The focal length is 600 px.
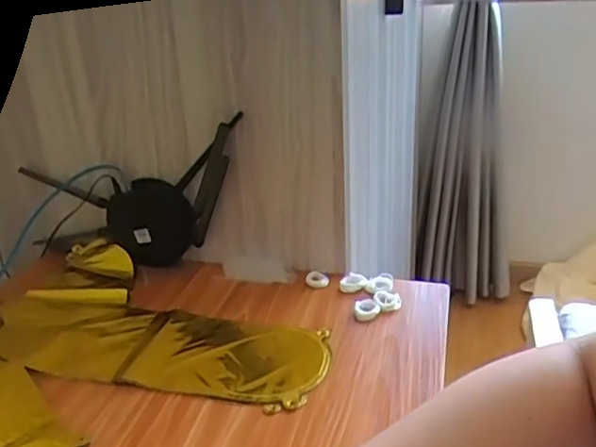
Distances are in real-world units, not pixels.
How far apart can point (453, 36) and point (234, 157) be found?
140.7cm

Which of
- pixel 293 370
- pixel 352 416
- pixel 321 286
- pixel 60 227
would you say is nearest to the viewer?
pixel 352 416

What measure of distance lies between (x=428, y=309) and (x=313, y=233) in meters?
0.168

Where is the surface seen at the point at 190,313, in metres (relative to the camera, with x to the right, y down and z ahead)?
(-0.123, 0.103, 0.687)

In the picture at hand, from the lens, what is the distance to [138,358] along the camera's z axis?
0.619 meters

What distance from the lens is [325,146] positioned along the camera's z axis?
0.700 m

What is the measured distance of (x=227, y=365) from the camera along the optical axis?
24.12 inches

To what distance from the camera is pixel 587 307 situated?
1211 millimetres

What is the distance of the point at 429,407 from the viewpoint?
35.0cm

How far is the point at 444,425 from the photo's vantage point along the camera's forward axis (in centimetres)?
33.1

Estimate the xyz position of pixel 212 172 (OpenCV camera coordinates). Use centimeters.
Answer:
(-10.3, -6.2, 72.4)

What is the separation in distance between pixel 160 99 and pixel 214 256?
209 millimetres

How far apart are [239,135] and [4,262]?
0.429 meters

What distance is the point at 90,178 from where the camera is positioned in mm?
787

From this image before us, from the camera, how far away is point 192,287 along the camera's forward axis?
71.7cm

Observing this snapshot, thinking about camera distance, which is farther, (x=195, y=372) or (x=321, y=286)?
(x=321, y=286)

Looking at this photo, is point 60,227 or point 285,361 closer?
point 285,361

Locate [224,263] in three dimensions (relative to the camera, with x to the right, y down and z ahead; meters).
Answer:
(-0.095, 0.052, 0.779)

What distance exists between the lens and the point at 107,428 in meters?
0.514

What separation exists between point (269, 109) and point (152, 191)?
0.626 feet

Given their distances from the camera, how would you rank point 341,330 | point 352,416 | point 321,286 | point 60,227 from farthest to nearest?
point 60,227
point 321,286
point 341,330
point 352,416

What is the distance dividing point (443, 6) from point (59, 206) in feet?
3.890

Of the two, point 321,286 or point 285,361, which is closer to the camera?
point 285,361
